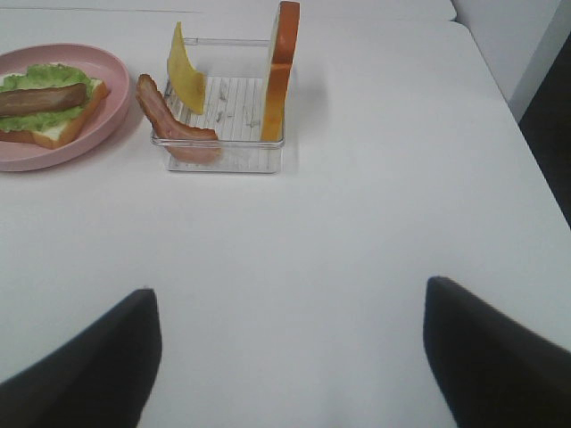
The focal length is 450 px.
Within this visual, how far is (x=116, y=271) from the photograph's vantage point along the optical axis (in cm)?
39.3

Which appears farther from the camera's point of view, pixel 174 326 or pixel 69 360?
pixel 174 326

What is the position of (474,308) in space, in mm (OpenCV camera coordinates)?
(41, 24, 98)

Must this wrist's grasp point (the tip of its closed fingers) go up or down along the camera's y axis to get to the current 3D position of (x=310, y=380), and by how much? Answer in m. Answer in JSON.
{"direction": "down", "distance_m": 0.106}

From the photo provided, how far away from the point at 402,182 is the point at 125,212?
28.2 cm

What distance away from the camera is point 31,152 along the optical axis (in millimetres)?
477

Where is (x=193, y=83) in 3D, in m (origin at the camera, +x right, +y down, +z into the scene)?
(-0.112, -0.139, 0.542)

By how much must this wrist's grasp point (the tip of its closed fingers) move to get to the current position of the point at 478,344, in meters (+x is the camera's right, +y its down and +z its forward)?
(0.039, -0.001, -0.028)

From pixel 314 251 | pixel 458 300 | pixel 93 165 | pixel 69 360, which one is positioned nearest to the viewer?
pixel 69 360

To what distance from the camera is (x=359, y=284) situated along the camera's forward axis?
0.389 metres

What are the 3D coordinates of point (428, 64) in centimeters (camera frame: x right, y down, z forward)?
(19.2, -17.9, 60.4)

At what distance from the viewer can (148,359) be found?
0.109 m

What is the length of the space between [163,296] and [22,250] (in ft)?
0.462

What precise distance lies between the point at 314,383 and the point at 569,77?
1.494 ft

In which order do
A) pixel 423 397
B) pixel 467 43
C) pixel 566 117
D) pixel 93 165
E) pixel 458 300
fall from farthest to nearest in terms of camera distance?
pixel 467 43 → pixel 566 117 → pixel 93 165 → pixel 423 397 → pixel 458 300

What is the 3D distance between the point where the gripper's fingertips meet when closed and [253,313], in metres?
0.259

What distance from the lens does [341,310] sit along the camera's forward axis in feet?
1.225

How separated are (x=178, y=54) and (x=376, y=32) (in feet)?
0.980

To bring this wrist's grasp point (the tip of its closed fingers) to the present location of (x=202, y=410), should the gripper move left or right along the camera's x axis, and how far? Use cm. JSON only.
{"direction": "left", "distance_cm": 5.9}

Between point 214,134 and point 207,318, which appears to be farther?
point 214,134

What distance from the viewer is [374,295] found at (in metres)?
0.383

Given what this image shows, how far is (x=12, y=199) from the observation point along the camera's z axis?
0.443 metres

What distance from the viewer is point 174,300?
1.235 ft

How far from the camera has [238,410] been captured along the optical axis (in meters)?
0.323

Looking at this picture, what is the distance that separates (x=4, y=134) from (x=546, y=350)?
53.4cm

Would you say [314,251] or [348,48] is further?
[348,48]

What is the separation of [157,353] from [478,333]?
0.078m
